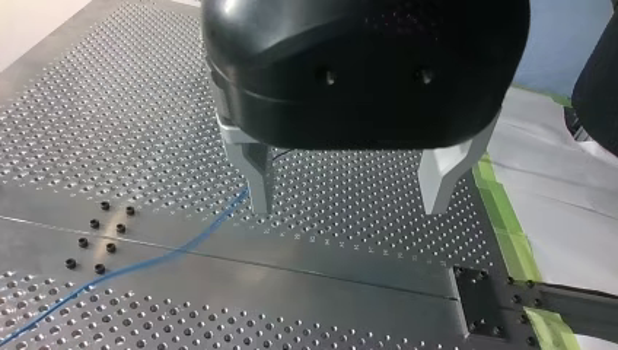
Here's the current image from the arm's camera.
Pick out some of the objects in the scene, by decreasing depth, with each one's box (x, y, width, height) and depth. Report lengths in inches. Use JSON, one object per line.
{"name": "green tape", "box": [472, 155, 70, 126], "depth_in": 25.5}
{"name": "green tape", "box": [525, 308, 55, 42], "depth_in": 21.3}

